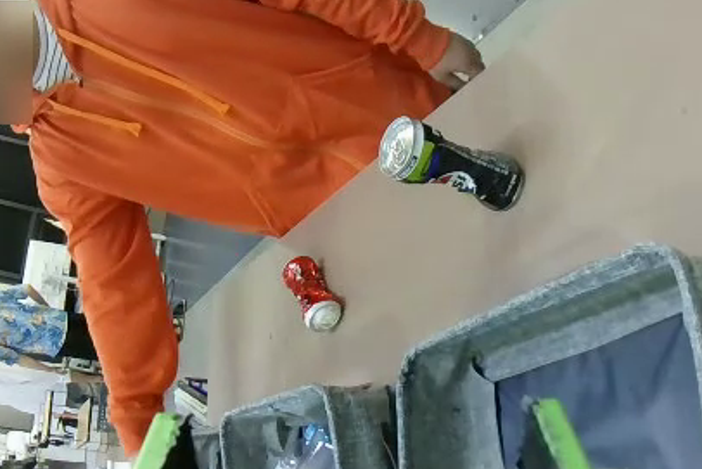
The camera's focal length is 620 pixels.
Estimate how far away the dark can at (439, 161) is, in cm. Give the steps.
True span ≈ 14.3 cm
Edge pixels: (380, 142), (523, 189)
Span in the image = sqrt((523 - 380)^2 + (189 - 142)^2) = 151 px
Distance from the camera = focal length * true span / span in the image = 620 * 14.3 / 151 = 58.7 cm
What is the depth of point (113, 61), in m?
0.797
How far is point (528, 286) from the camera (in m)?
0.541
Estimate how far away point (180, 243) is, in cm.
576.5
